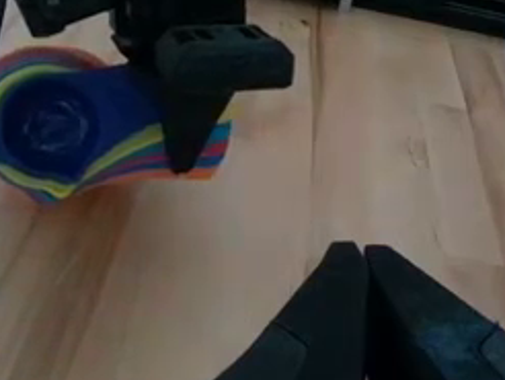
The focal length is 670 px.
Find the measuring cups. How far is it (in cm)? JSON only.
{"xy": [95, 136], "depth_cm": 35.1}
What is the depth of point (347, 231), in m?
0.439
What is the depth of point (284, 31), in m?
0.633
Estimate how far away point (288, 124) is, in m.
0.517
